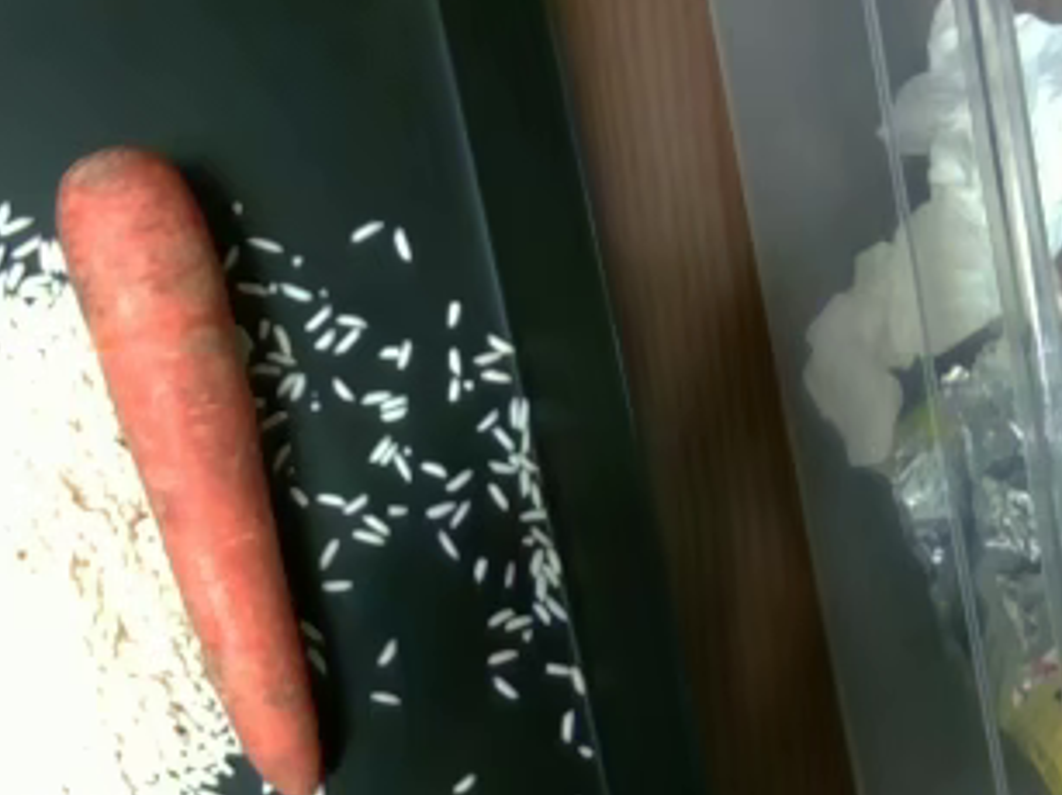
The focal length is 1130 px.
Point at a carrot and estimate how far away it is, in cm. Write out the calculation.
Position in the image: (129, 219)
Endpoints: (107, 154), (314, 788)
Size in pixels = √((314 - 107)² + (788 - 154)²) = 667 px
Physical size ≈ 13.5 cm
Distance = focal length · physical size / size in pixels = 1130 · 13.5 / 667 = 22.9 cm
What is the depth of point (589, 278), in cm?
22.6
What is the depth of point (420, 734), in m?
0.258
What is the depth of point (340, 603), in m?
0.251
